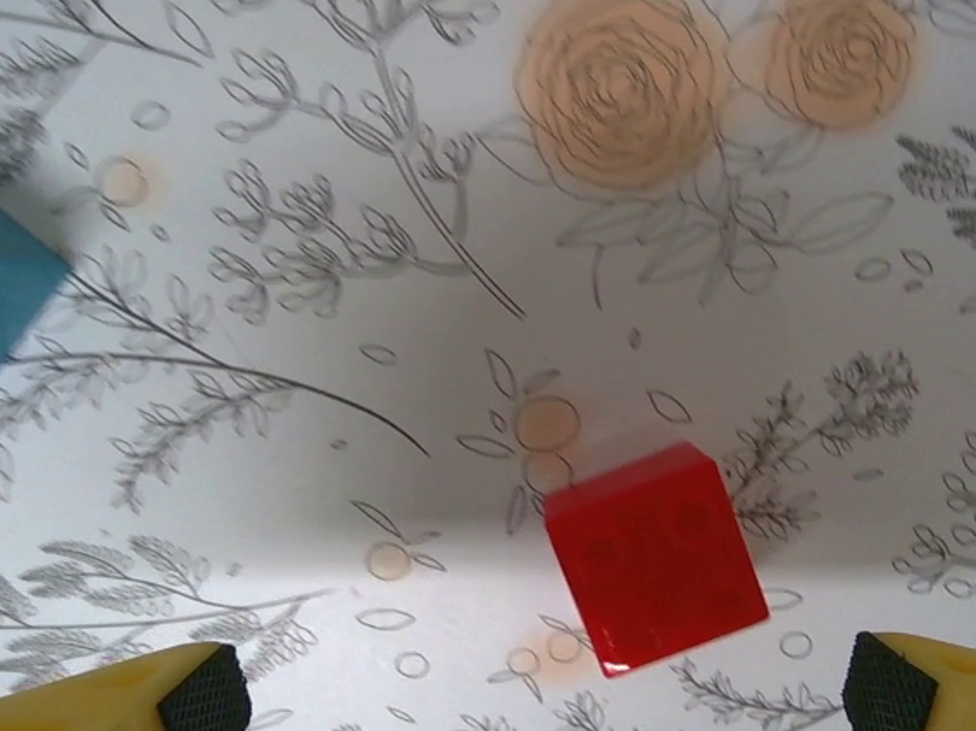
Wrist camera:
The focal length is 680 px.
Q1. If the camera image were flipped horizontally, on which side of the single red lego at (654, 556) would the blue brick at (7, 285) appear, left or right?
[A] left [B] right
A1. B

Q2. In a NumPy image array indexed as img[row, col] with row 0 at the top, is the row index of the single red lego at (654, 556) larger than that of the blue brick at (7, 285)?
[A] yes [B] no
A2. A

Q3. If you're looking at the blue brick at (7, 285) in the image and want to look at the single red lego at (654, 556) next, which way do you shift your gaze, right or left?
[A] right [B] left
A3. A

